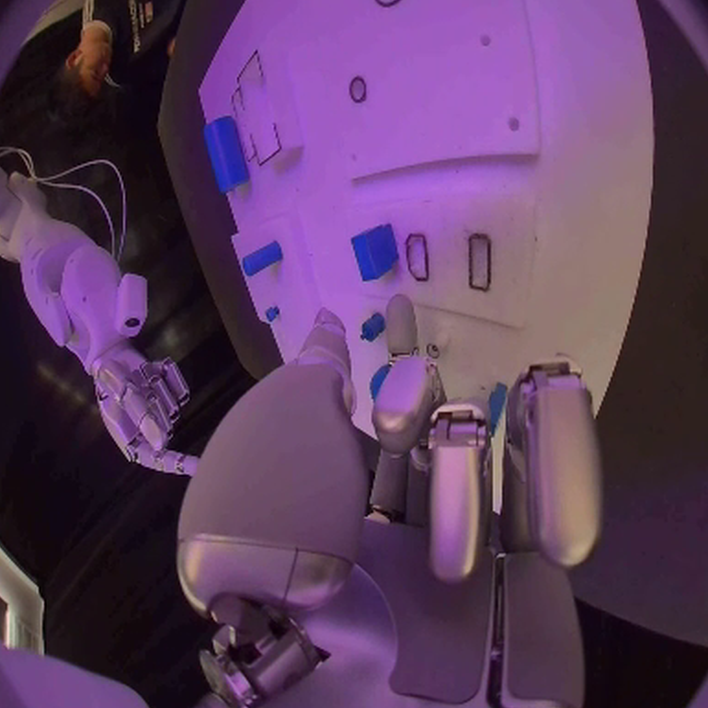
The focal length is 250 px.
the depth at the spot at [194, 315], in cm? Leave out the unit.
103.0
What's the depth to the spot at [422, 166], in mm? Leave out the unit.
119
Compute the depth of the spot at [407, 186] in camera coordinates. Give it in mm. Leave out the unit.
129
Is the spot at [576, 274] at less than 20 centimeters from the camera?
yep
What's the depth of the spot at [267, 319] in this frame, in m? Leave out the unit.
0.293
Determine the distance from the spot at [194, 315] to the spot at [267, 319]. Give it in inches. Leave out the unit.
38.8
